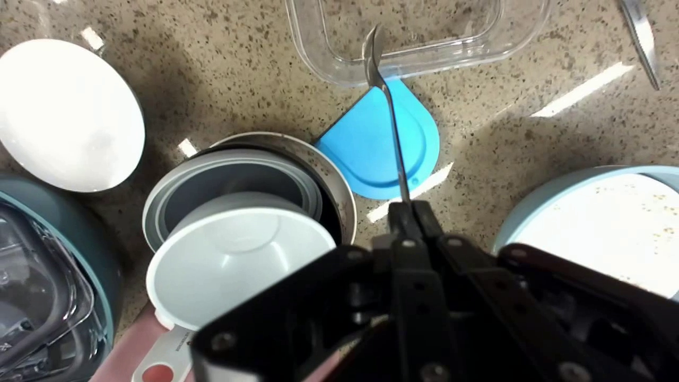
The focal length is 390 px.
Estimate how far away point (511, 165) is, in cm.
39.1
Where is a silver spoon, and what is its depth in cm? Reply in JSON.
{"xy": [373, 45], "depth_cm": 35.1}
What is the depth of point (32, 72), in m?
0.317
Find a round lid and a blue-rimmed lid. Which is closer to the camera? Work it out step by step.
Round lid: at (71, 122), depth: about 34.4 cm
Blue-rimmed lid: at (357, 142), depth: about 38.1 cm
Comparison: 34.4 < 38.1
Closer: round lid
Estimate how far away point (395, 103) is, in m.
0.364
